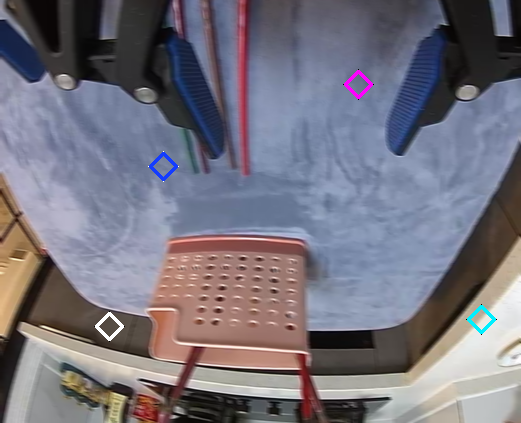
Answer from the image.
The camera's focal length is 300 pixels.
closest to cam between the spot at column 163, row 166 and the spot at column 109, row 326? the spot at column 163, row 166
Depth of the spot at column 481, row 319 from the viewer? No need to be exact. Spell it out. thirteen inches
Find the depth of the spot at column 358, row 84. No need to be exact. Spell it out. nine inches
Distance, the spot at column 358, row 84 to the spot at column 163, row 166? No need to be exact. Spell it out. eight inches
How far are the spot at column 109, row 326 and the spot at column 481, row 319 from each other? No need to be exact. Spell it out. thirty-eight inches
